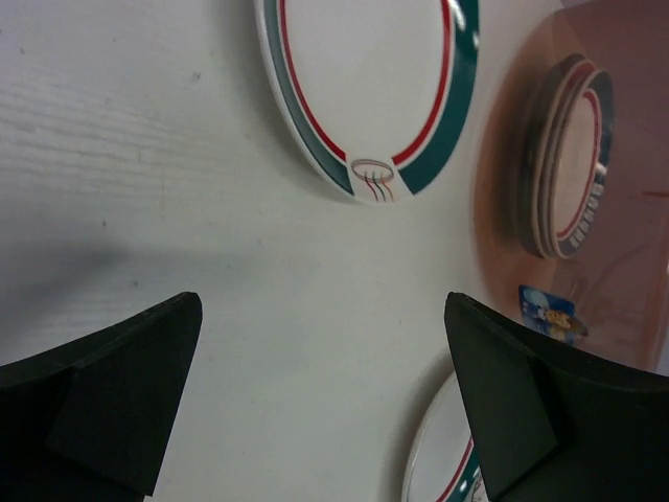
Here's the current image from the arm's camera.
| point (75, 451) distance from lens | 3.1 inches |
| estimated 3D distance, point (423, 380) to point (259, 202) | 10.0 inches |
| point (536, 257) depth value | 14.9 inches |
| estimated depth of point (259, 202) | 8.0 inches |
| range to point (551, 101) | 14.7 inches |
